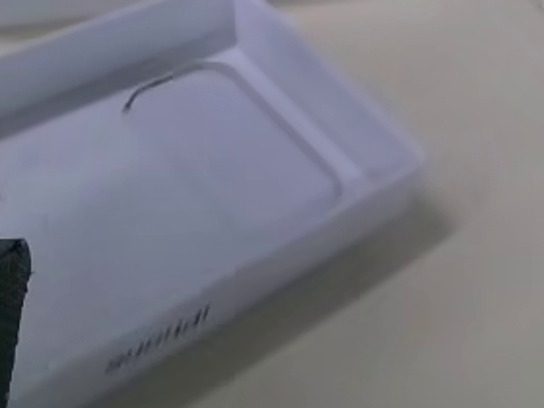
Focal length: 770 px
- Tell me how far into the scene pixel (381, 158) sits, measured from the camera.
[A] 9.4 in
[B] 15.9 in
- A
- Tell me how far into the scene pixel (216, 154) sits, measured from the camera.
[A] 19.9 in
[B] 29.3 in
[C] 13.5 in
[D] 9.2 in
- D
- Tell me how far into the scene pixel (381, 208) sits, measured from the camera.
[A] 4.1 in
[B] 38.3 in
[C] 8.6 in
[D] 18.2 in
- C
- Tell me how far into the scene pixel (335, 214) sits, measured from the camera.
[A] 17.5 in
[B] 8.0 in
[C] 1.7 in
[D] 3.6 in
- B
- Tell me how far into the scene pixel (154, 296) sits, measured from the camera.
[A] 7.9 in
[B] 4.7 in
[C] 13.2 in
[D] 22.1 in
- A
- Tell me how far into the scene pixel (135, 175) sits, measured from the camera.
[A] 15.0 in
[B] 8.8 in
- B
